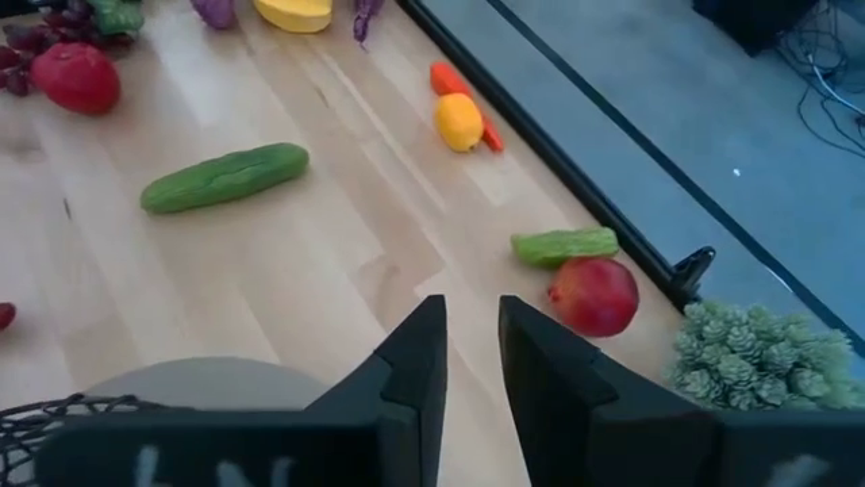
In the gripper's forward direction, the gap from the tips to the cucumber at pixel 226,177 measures thirty-three centimetres.
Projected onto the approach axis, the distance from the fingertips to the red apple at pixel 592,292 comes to twenty-six centimetres.
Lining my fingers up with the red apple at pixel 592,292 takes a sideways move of fourteen centimetres to the right.
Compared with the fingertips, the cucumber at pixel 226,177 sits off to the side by twenty-one centimetres to the left.
